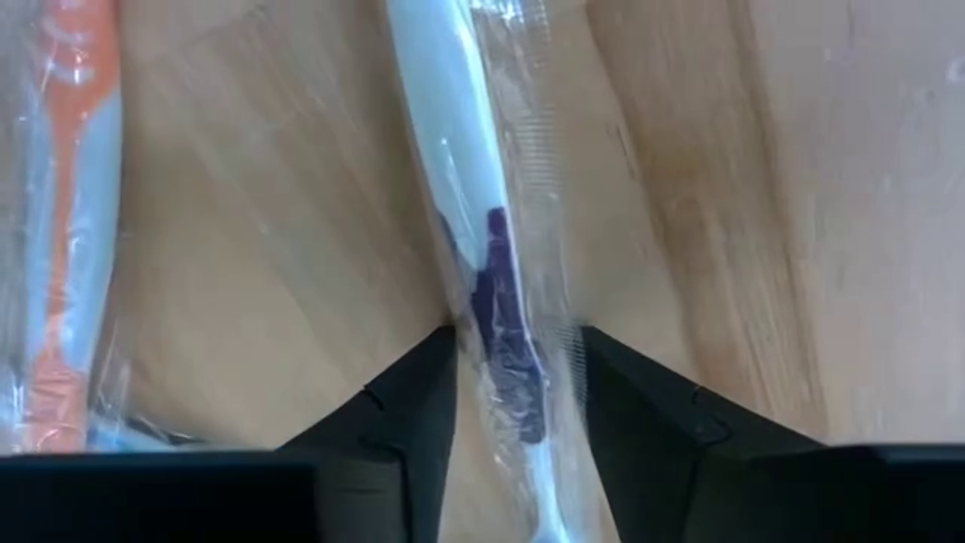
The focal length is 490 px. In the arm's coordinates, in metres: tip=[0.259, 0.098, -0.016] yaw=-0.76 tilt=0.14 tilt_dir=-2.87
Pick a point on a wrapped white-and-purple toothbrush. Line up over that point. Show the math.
Wrapped white-and-purple toothbrush: at (481, 258)
Spot straight below the gripper: (527, 350)
Error right in the image ≈ -0.009 m
Error up in the image ≈ 0.027 m
Image right, in the arm's axes = (cos(yaw), sin(yaw)) = (cos(-0.76), sin(-0.76)) = (0.725, -0.689)
Image up, in the arm's axes = (-sin(yaw), cos(yaw)) = (0.689, 0.725)
Move = error right × image right + error up × image up = -0.009 × (0.725, -0.689) + 0.027 × (0.689, 0.725) = (0.012, 0.026) m
New position = tip + move = (0.259, 0.098) + (0.012, 0.026) = (0.271, 0.124) m
Length of the move = √(0.012² + 0.026²) = 0.029 m
Already lined up (within 0.02 m)? 0.029 ≥ 0.02, so no
